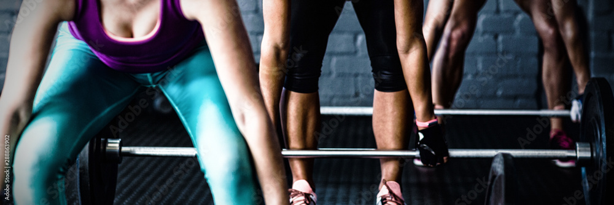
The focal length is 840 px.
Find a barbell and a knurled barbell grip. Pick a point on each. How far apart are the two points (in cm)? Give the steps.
Barbell: pixel (445, 112), depth ≈ 283.5 cm
Knurled barbell grip: pixel (396, 153), depth ≈ 230.7 cm
Gap across the image ≈ 24.7 cm
Depth gap = 283.5 - 230.7 = 52.8 cm
Distance = √(gap across the image² + depth gap²) = √(24.7² + 52.8²) = 58.3 cm
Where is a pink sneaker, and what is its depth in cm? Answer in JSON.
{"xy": [562, 144], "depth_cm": 301.6}
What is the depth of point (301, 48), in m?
2.386
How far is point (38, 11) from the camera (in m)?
1.858
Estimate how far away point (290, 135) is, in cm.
245.5
